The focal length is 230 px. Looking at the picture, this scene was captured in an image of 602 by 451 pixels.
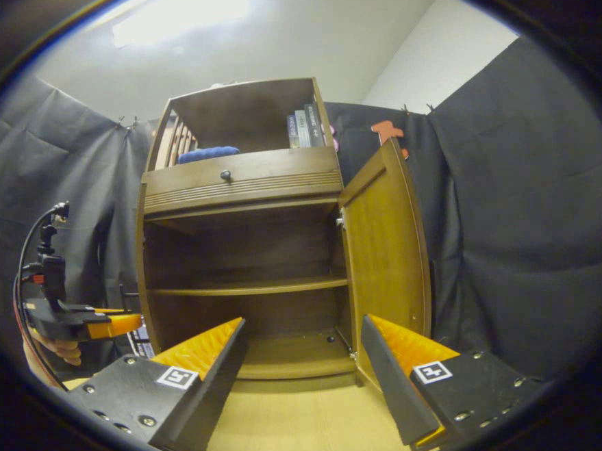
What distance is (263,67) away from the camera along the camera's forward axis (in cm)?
169.3

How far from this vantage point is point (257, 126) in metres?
0.921

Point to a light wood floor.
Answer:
(300,423)

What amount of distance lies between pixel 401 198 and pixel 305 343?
0.700m

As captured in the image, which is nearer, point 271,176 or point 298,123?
point 271,176

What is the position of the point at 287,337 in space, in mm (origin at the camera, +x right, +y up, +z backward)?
(-55, -509, -778)

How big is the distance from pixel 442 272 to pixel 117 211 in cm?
158.0

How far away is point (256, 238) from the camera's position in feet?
2.792

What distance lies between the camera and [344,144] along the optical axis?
3.298 ft

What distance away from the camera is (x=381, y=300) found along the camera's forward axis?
0.323 meters

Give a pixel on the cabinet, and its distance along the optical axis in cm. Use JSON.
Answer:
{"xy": [245, 252], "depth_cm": 84.0}

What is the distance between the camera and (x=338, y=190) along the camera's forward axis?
508 mm

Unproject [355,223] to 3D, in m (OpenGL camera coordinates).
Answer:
(0.111, 0.005, -0.437)

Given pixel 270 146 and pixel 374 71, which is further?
pixel 374 71

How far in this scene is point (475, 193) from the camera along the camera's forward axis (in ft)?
2.606

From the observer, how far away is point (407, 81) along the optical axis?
4.511 feet

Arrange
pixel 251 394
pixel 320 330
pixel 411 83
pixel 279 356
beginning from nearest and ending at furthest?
pixel 251 394, pixel 279 356, pixel 320 330, pixel 411 83

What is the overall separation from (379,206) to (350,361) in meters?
0.525

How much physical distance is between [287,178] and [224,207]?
0.170 metres
